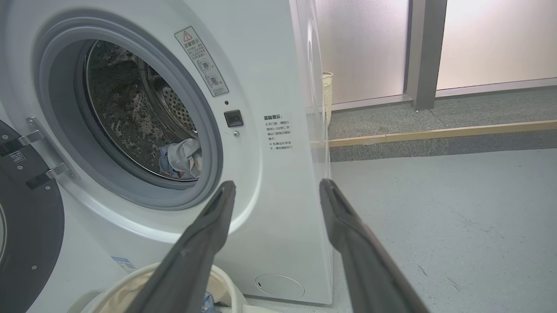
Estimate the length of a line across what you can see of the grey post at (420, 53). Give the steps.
Physical size ≈ 13.7 cm
Endpoints: (408, 53), (440, 55)
Size in the image = √((440 − 408)² + (55 − 53)²) = 32 px
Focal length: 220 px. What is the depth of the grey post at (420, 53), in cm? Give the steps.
Distance = focal length × physical size / size in the image = 220 × 13.7 / 32 = 94.2 cm
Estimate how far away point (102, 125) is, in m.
0.46
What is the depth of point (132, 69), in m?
0.63
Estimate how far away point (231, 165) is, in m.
0.34
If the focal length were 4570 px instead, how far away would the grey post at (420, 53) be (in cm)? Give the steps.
Distance = focal length × physical size / size in the image = 4570 × 13.7 / 32 = 1956.5 cm
